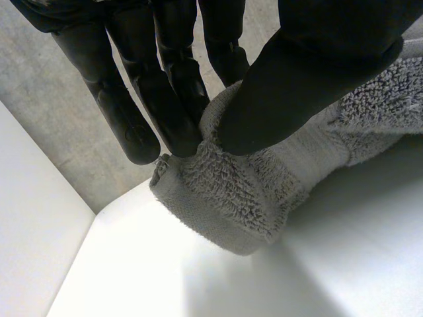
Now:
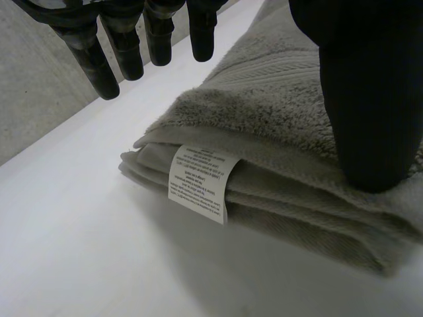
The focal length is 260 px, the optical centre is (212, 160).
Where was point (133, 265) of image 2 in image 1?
out of view
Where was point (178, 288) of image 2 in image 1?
out of view
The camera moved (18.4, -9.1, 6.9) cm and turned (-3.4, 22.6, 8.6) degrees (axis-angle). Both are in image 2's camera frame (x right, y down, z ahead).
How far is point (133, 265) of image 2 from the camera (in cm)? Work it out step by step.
Match in image 1: out of view, so can't triangulate
Estimated depth ~ 24.8 cm
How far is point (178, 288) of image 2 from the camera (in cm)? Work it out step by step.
Match in image 1: out of view, so can't triangulate
Estimated depth ~ 21.7 cm
